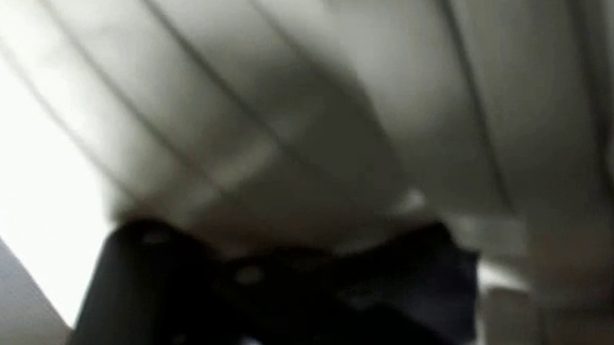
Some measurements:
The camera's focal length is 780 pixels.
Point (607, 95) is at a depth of 3.5 inches.
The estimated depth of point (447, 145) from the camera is 3.8 inches.
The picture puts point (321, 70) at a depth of 3.9 inches.
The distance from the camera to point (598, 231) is 3.8 inches.
